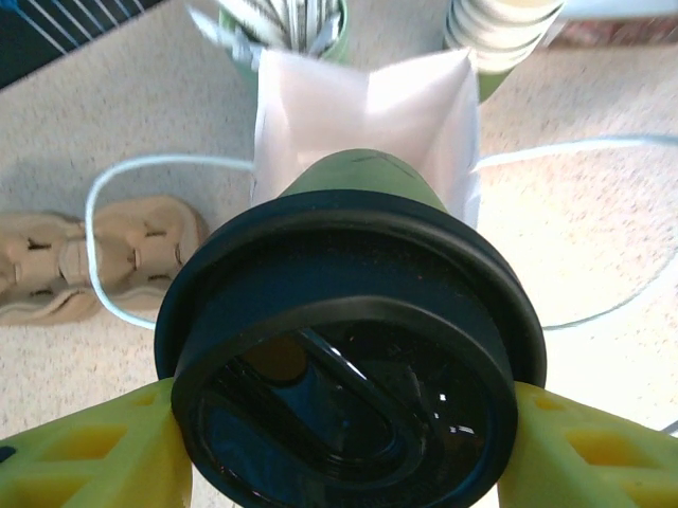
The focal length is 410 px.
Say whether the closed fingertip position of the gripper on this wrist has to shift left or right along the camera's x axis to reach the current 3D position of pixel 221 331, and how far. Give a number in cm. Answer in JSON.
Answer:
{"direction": "left", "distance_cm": 2.1}

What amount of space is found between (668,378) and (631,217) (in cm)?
17.3

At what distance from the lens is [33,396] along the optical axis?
1.485 ft

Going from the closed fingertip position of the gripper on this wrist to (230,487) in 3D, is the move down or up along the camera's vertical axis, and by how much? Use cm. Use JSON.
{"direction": "down", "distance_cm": 1.8}

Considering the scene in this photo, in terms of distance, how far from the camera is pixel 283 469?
8.9cm

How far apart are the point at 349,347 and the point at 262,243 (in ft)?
0.087

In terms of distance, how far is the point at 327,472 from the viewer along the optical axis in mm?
89

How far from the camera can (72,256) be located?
0.370m

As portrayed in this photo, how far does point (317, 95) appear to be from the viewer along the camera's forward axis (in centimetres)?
23.3

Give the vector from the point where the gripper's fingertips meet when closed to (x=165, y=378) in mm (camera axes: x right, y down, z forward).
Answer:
(-42, -5, 4)

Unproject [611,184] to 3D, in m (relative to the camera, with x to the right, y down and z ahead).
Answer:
(0.305, -0.077, 0.456)

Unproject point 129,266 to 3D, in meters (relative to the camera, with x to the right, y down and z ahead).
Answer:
(-0.208, 0.013, 0.408)

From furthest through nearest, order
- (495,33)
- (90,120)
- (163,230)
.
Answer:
(90,120) > (163,230) > (495,33)

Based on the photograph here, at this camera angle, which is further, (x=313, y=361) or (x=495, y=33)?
(x=495, y=33)

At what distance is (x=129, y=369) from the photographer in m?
0.452

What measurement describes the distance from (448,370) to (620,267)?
463 millimetres

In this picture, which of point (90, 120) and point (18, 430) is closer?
point (18, 430)

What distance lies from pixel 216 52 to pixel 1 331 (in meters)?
0.411

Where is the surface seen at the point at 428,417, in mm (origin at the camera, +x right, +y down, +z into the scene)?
(18, 33, 82)

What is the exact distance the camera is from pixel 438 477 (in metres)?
0.088

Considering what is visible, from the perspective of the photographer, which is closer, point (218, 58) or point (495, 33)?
point (495, 33)

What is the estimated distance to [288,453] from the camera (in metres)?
0.087

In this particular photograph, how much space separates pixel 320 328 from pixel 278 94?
0.192 metres

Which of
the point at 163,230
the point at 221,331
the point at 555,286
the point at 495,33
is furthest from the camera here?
the point at 555,286

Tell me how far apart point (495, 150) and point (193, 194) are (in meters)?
0.350

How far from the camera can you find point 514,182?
0.461 meters

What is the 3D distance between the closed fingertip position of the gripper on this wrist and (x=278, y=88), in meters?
0.190
